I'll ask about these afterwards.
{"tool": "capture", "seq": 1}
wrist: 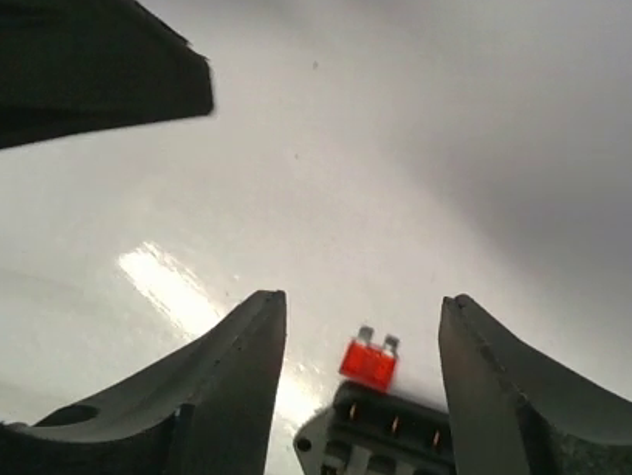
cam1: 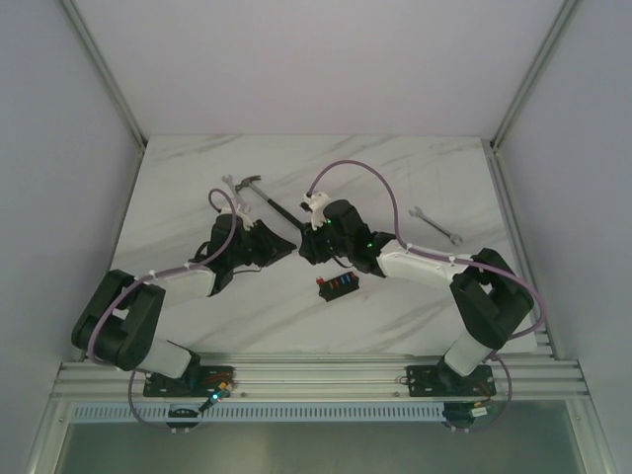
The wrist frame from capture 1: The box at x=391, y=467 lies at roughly twenty centimetres from the camera.
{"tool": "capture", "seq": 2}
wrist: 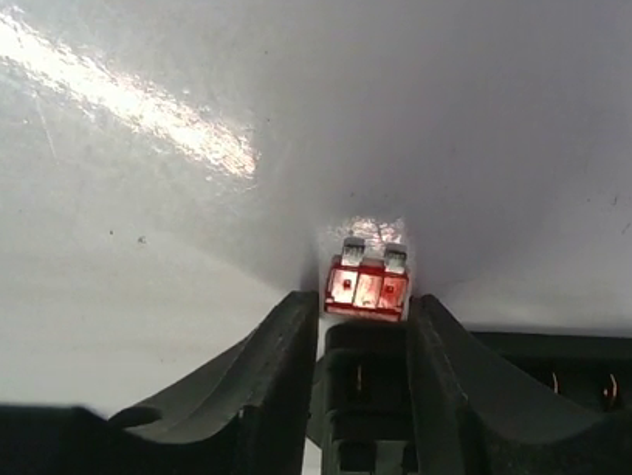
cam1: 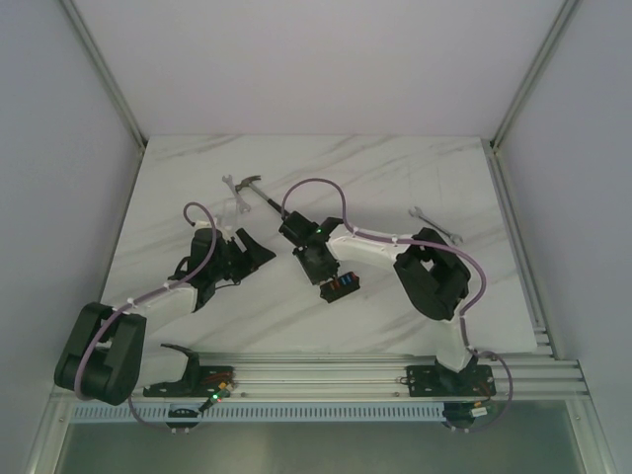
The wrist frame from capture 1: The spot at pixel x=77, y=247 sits twenty-five centimetres from the camera.
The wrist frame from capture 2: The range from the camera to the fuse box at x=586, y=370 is fifteen centimetres.
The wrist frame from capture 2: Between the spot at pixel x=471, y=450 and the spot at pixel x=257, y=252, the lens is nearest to the spot at pixel x=471, y=450.
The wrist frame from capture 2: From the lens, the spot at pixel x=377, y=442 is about fourteen centimetres away.
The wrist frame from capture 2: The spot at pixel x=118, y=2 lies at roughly eleven centimetres from the camera.
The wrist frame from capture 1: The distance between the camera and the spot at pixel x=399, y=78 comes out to twenty-one centimetres.
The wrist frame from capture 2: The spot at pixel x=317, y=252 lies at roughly fourteen centimetres from the camera.
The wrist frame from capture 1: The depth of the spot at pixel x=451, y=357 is thirteen centimetres.
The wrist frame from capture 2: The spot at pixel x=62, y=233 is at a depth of fifteen centimetres.
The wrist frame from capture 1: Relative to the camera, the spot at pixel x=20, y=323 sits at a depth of twenty-six centimetres.
